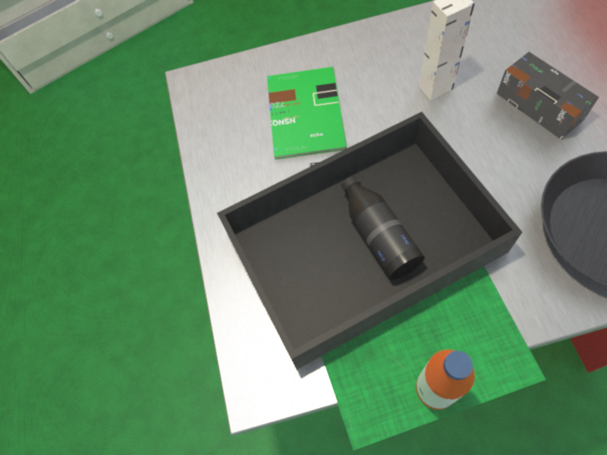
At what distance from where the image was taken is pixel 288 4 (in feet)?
7.643

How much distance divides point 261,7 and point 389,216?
1.892m

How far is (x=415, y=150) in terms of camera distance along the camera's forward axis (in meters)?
0.890

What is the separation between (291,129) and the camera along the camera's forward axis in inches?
36.50

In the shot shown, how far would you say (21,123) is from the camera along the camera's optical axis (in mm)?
2156

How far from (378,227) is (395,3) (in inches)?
72.54

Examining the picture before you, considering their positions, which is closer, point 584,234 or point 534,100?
point 584,234

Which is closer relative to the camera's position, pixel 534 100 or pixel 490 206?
pixel 490 206

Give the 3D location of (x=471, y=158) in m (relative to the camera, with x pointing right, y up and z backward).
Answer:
(0.294, 0.120, -0.875)

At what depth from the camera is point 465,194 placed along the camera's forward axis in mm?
812

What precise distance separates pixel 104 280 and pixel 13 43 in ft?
3.361

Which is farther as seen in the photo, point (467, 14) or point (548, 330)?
point (467, 14)

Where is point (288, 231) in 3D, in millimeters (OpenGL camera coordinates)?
(-25, -7, -842)

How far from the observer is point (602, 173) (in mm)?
824

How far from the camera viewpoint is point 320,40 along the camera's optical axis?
1033 mm

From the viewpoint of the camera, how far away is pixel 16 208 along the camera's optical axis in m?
1.964

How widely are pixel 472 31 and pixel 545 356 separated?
103.4 cm
